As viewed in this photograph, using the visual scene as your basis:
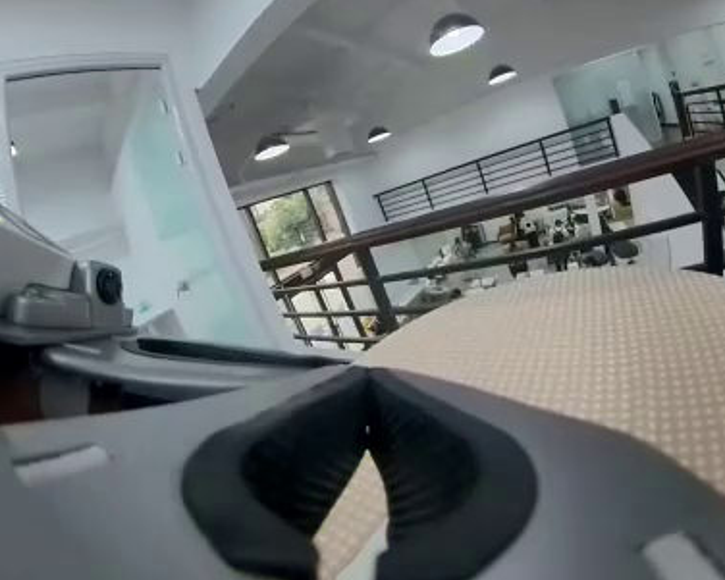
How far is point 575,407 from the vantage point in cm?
39.6

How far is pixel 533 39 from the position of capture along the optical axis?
4203mm

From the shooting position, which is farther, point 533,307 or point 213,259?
point 213,259

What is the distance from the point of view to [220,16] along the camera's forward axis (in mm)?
1137

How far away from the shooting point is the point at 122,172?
1.28 meters

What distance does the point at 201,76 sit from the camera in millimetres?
1416

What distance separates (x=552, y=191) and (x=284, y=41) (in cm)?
424.7

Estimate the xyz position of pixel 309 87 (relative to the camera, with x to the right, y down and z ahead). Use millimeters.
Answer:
(-1062, -3808, 4627)

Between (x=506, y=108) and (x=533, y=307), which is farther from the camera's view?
(x=506, y=108)

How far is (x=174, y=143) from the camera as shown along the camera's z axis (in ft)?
4.83

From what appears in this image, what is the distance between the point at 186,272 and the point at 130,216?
462 millimetres

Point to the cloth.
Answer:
(658, 370)

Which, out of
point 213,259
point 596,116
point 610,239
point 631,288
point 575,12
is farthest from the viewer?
point 596,116

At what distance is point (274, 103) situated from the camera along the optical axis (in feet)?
14.81

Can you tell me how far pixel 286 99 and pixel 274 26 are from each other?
4207 millimetres

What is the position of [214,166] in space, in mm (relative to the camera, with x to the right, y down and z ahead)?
(-933, -732, 1588)

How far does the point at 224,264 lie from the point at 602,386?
1809mm

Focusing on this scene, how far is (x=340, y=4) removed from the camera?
2663 millimetres
